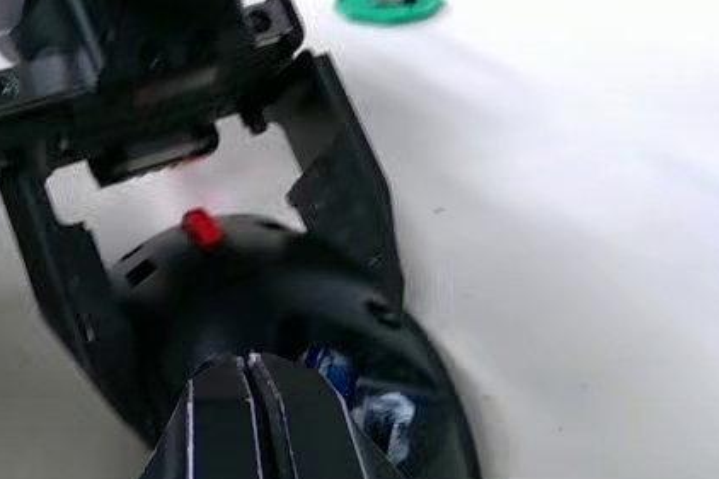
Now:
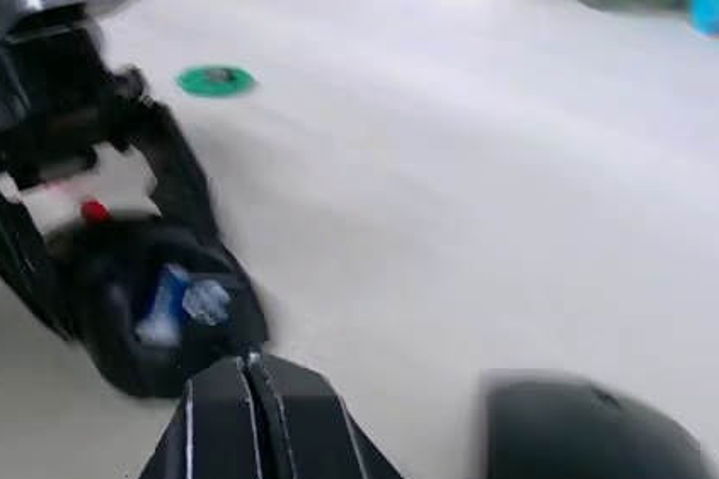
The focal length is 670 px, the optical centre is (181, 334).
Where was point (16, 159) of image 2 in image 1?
[91, 142]
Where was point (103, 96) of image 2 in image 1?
[224, 45]
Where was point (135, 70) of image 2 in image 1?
out of view
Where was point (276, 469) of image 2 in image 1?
on the gripper
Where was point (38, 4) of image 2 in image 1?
out of view
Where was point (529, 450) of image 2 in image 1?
out of view
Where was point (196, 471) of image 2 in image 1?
on the gripper
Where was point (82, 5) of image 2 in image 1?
out of view
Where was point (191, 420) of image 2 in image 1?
on the gripper
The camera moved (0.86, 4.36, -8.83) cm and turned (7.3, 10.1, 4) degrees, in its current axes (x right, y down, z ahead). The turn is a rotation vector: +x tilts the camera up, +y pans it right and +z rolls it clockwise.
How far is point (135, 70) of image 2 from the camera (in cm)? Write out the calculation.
Match in image 1: out of view, so can't triangulate
Depth by eye ≈ 26.3 cm
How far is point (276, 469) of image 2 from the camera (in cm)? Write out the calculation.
Match in image 1: it moves with the camera, so can't triangulate
Depth by eye ≈ 6.8 cm
